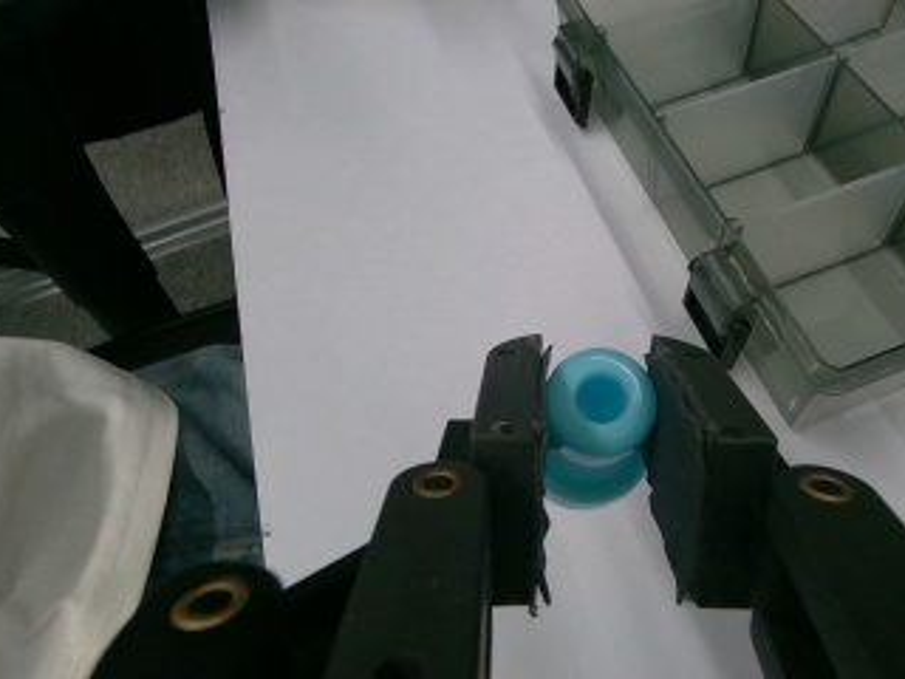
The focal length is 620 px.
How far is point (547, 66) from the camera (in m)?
0.27
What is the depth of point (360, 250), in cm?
23.7
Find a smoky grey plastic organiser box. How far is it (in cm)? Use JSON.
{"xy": [878, 142], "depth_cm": 19.3}
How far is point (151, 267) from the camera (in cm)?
46.8
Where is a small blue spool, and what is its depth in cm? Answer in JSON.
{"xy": [598, 386], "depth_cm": 9.9}
